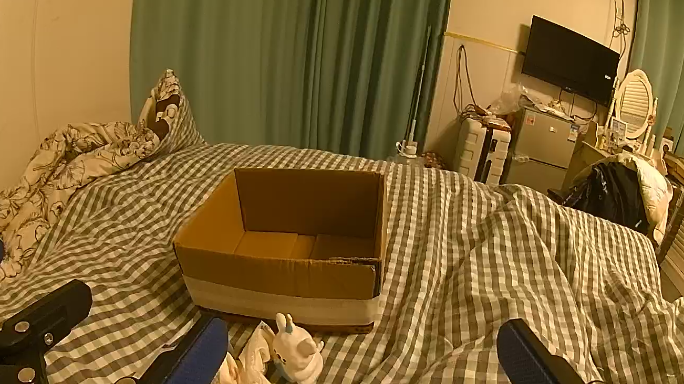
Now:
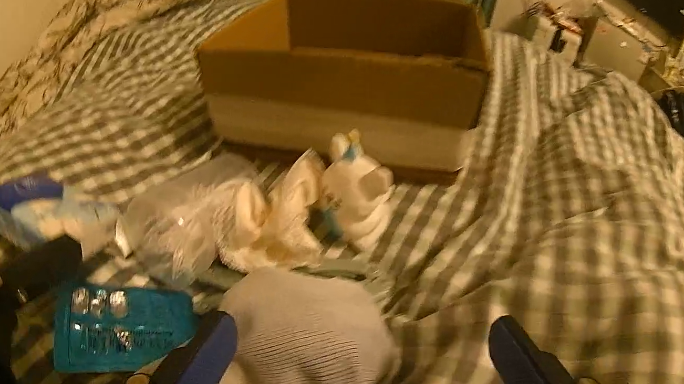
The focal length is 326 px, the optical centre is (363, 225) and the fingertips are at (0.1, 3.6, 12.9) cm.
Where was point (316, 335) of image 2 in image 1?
out of view
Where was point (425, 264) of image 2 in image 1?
out of view
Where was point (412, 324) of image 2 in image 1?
out of view
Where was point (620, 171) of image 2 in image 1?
[505, 299]
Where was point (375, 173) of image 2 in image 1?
[306, 342]
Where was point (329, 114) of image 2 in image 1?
[273, 295]
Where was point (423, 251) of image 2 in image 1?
out of view
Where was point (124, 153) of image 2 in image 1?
[124, 314]
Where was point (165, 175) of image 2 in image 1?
[157, 333]
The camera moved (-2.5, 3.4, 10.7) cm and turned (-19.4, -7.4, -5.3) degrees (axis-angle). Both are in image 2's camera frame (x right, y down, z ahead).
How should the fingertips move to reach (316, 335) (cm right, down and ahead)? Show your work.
Match in image 1: out of view, so can't triangulate
Depth ~ 11.7 cm
Right of the camera ~ -1.8 cm
Down from the camera ~ 4.2 cm
Offset = (right, down, depth) - fingertips = (-1.8, 4.2, 11.7) - (0.1, 3.6, 12.9) = (-1.9, 0.6, -1.2) cm
If I closed now, would that point be between the fingertips? yes
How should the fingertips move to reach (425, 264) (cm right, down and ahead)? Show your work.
Match in image 1: out of view, so can't triangulate
Depth ~ 20.8 cm
Right of the camera = (x - centre x) * depth / focal length = (425 - 363) * 20.8 / 326 = 4.0 cm
Down from the camera = (y - centre y) * depth / focal length = (264 - 225) * 20.8 / 326 = 2.5 cm
Offset = (right, down, depth) - fingertips = (4.0, 2.5, 20.8) - (0.1, 3.6, 12.9) = (3.9, -1.1, 7.9) cm
If I closed now, would that point be between the fingertips? no
